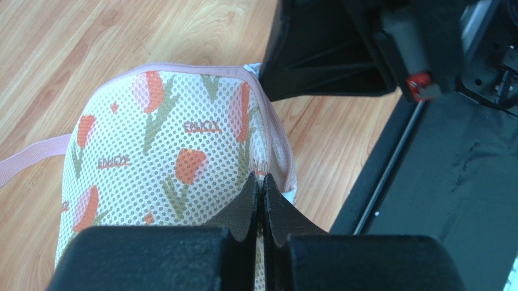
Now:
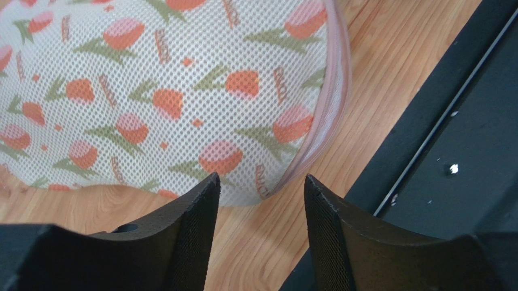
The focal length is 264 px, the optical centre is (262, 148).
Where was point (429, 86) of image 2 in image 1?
[356, 189]
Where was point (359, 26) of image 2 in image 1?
[297, 134]
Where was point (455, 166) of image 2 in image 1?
hidden
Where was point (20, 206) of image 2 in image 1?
out of view
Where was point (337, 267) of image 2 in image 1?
on the gripper
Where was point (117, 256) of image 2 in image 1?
on the gripper
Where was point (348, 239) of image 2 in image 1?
on the gripper
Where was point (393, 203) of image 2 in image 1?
out of view
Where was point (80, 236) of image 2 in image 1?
on the gripper
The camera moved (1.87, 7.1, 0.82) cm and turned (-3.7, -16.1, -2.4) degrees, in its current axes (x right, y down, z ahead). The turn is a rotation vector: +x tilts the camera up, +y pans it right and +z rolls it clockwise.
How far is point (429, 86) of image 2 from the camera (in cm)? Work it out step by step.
Same point in image 1: (356, 189)
Lens distortion: small
Corrected for the turn = (356, 189) rotated by (3.7, 16.1, 2.4) degrees = (448, 183)
Shift in y = 183 - 86 = 97 px
Pixels from centre = 183 - 148 = 35 px
Depth = (focal length · move down - pixels from centre · move ahead) / shift = (264 · 7.1 - 35 · 0.82) / 97 = (1874.4 - 28.7) / 97 = 1845.7 / 97 = 19.0 cm
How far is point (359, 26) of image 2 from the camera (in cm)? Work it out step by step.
Same point in image 1: (297, 134)
Lens distortion: small
Corrected for the turn = (297, 134) rotated by (3.7, 16.1, 2.4) degrees = (379, 118)
Shift in y = 118 - 26 = 92 px
Pixels from centre = 118 - 148 = -30 px
Depth = (focal length · move down - pixels from centre · move ahead) / shift = (264 · 7.1 - (-30) · 0.82) / 92 = (1874.4 - (-24.6)) / 92 = 1899 / 92 = 20.6 cm
